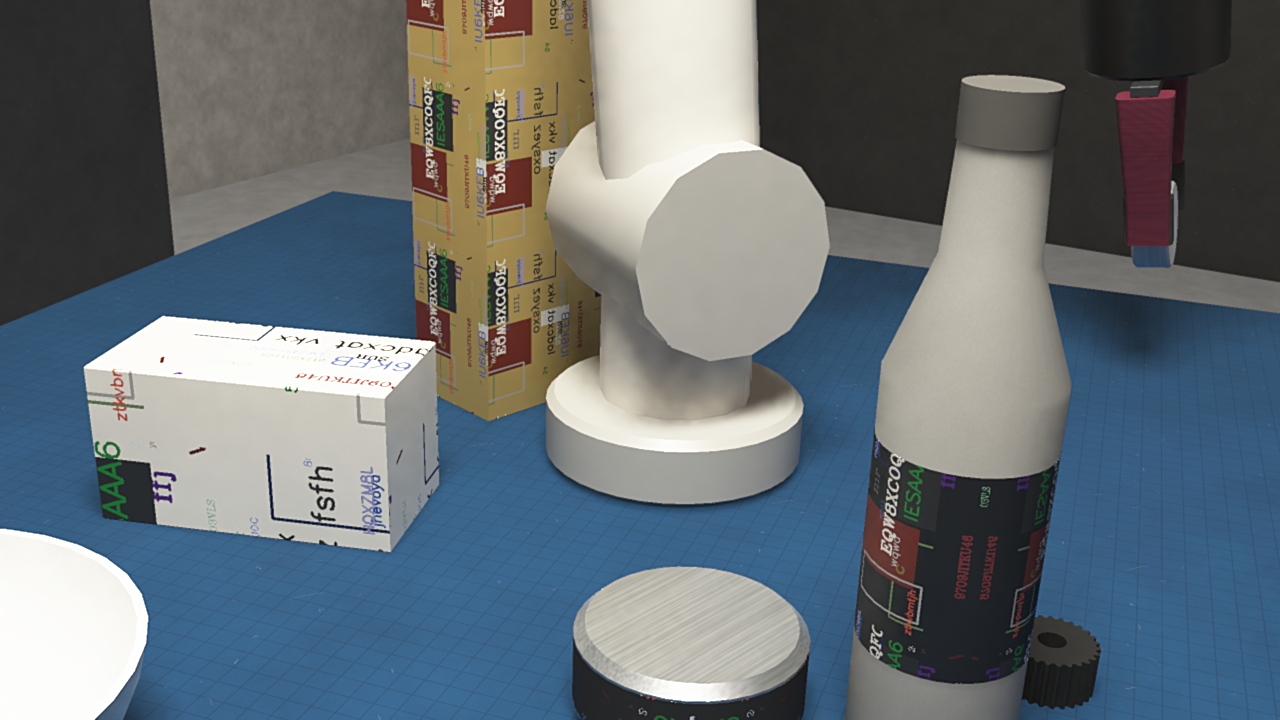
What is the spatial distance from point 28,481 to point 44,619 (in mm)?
193

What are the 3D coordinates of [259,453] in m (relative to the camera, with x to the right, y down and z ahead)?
(-0.165, 0.041, 0.583)

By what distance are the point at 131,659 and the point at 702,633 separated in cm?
18.8

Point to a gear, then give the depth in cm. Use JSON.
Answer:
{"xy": [1060, 664], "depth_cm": 49.2}

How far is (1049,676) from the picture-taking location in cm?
49.5

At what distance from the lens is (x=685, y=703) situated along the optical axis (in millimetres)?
444

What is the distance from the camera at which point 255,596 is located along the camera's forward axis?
0.553 metres

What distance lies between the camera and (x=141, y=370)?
22.86 inches

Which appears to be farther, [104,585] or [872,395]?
[872,395]

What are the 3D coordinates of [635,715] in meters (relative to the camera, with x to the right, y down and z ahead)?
(-0.002, 0.119, 0.451)

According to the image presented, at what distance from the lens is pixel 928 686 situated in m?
0.444

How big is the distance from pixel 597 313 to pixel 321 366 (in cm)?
20.6

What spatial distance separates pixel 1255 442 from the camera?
73.1 cm

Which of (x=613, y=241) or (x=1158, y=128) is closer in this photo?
(x=613, y=241)

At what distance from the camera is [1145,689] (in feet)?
1.679

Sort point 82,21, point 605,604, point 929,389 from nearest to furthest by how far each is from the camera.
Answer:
point 929,389 < point 605,604 < point 82,21

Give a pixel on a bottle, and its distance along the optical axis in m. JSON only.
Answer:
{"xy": [967, 434], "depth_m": 0.411}

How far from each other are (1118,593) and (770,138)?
317.7 centimetres

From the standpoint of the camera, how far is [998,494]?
41.7 cm
